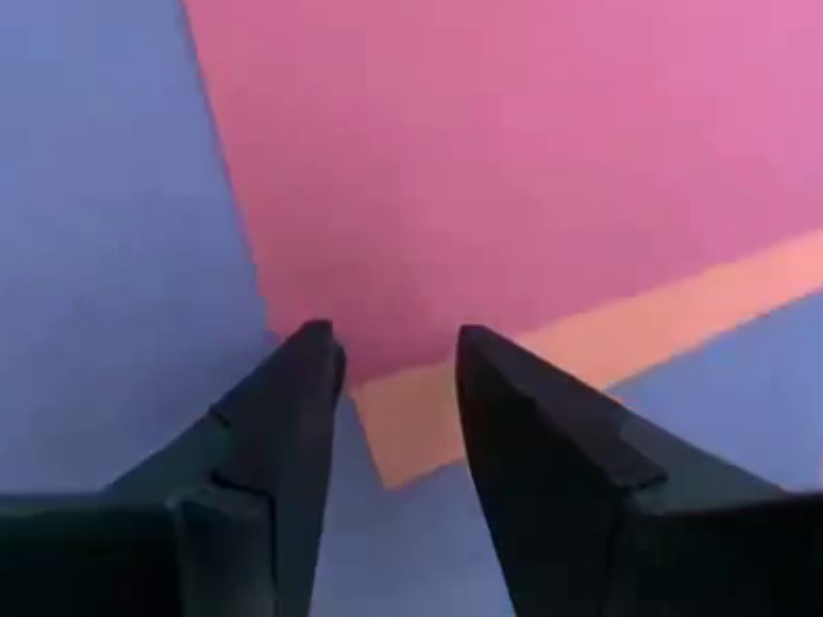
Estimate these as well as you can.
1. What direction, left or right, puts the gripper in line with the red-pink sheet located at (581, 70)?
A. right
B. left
A
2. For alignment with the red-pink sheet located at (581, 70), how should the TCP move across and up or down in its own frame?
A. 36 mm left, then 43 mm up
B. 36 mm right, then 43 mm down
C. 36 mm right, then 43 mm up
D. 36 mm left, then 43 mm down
C
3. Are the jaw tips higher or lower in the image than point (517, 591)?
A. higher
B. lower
A
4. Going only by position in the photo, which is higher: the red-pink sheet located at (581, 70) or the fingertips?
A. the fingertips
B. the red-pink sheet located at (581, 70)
B
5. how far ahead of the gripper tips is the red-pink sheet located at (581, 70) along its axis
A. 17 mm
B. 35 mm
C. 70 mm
B
